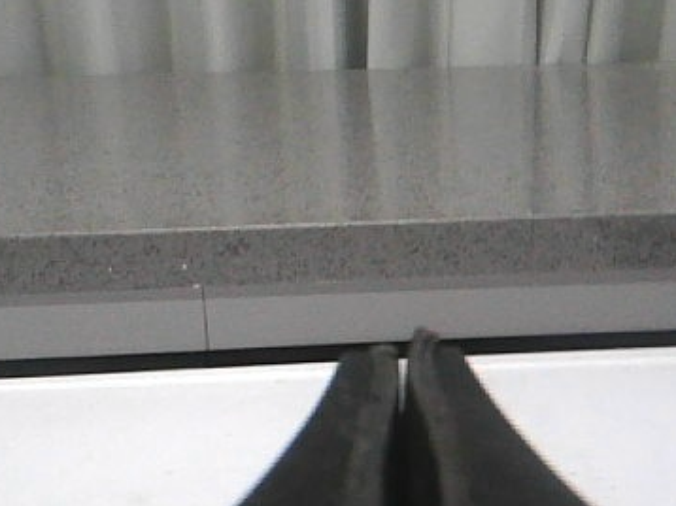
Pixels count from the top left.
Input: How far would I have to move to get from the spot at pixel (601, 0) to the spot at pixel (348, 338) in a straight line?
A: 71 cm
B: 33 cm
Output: A
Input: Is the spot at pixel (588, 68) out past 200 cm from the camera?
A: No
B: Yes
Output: A
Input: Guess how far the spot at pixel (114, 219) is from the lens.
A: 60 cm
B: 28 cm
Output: A
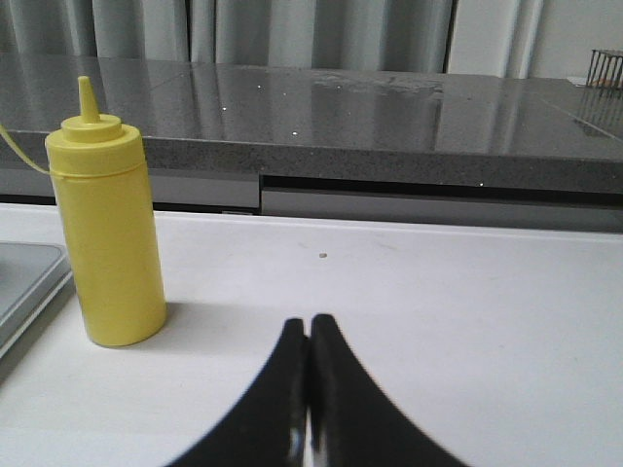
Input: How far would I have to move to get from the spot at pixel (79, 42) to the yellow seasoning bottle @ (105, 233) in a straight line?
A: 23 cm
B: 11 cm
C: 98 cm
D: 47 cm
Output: C
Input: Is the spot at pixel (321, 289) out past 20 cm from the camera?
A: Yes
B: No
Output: A
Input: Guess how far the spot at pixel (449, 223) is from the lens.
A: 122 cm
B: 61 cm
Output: B
